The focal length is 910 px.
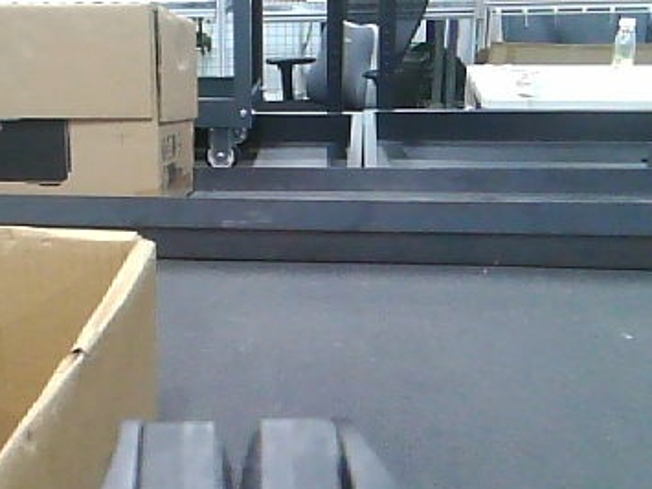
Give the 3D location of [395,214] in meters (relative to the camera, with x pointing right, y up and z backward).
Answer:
(0.078, 0.034, -1.041)

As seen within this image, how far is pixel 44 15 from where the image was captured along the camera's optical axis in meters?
1.03

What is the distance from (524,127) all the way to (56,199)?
1.18m

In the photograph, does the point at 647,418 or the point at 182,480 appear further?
the point at 647,418

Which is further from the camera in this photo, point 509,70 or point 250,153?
point 509,70

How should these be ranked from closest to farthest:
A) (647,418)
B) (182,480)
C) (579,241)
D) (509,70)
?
(182,480) < (647,418) < (579,241) < (509,70)

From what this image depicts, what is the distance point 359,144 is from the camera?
70.79 inches

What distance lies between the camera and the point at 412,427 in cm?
73.2

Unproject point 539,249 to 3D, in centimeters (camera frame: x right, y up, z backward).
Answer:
(23.6, -0.5, -105.2)

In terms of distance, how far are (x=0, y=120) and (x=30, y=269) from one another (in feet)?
1.78

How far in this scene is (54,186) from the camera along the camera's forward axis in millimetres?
1101

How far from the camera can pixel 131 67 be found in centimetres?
105.6

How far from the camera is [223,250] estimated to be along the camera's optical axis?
1.07m

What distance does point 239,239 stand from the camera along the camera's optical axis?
3.489 ft

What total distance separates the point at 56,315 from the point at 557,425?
1.304 ft

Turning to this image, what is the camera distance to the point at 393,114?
189.8cm

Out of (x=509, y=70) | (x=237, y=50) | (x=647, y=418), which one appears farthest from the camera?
(x=509, y=70)

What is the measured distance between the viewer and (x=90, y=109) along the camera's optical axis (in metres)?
1.07

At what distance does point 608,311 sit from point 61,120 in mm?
650

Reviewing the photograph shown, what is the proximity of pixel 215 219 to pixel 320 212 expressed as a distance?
122 millimetres

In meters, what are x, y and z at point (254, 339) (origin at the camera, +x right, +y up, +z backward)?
(-0.069, -0.092, -0.879)

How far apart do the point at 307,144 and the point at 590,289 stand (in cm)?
109.8
